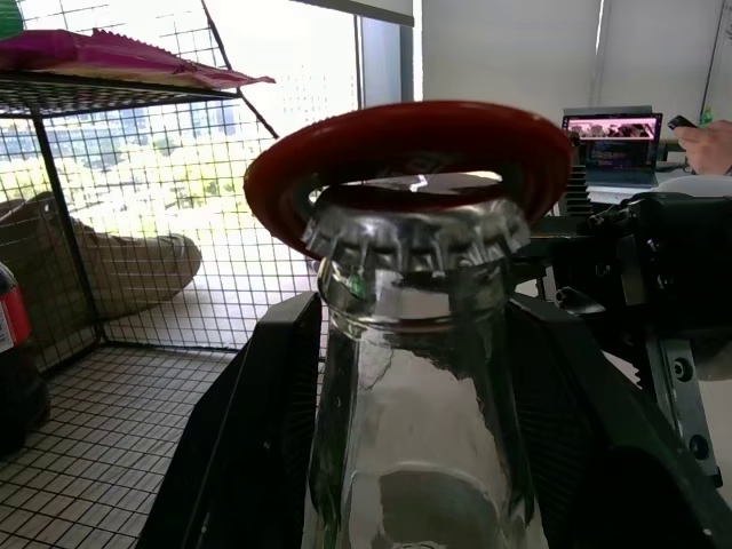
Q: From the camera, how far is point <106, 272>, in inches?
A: 17.2
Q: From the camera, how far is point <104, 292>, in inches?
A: 17.2
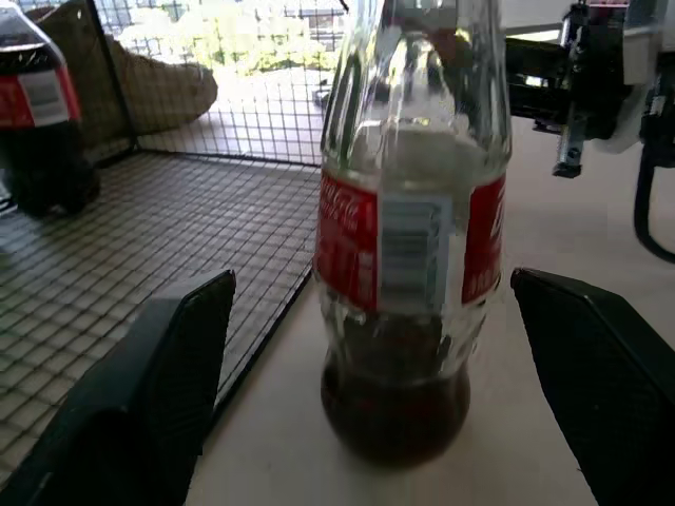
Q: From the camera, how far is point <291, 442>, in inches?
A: 6.1
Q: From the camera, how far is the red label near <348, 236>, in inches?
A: 4.3
